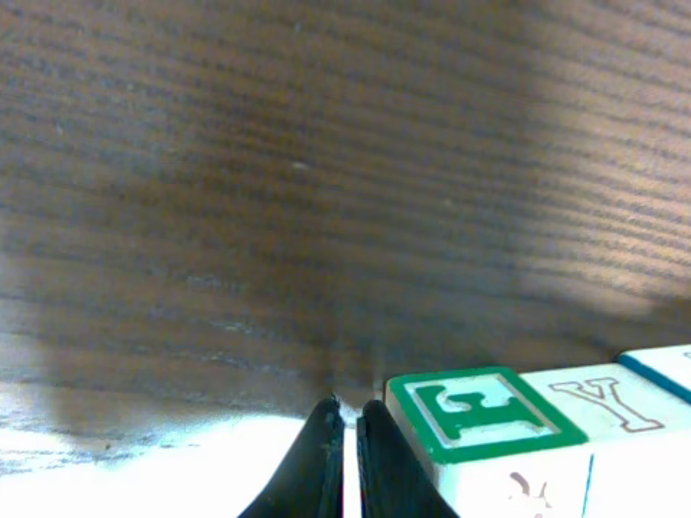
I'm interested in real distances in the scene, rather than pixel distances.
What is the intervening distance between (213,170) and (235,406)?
48mm

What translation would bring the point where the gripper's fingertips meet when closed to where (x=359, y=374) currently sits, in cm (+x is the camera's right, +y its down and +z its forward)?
(0.3, -0.9, 0.5)

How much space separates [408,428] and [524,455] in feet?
0.067

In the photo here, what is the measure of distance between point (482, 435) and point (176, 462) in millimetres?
62

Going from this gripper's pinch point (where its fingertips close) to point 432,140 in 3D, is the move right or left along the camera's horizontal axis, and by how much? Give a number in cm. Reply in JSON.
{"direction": "right", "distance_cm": 1.7}

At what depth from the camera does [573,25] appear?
0.091 metres

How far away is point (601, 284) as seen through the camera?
10.8cm

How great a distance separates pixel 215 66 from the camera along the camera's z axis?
0.080m

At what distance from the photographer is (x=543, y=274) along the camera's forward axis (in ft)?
0.341

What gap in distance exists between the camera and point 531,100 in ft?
0.306

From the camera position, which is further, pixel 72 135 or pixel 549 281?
pixel 549 281

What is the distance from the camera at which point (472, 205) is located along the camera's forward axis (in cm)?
9.6

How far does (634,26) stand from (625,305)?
62 millimetres

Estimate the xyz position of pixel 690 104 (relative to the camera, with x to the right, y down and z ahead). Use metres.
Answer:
(0.076, -0.034, 0.101)

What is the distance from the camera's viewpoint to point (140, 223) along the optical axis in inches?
3.30

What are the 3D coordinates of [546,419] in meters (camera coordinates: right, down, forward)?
(0.036, 0.029, 0.083)

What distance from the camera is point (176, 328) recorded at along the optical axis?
0.090 m

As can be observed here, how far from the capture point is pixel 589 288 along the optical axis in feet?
0.353

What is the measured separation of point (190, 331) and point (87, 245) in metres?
0.024

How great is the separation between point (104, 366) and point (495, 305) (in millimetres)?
81

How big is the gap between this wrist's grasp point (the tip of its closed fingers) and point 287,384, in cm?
1.5

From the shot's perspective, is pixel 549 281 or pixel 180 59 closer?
pixel 180 59

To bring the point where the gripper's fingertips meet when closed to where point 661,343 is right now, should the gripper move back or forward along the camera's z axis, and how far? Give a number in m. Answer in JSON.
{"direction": "forward", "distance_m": 0.021}

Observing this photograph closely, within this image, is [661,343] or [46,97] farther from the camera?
[661,343]

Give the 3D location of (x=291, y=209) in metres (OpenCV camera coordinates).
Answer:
(-0.010, -0.009, 0.089)
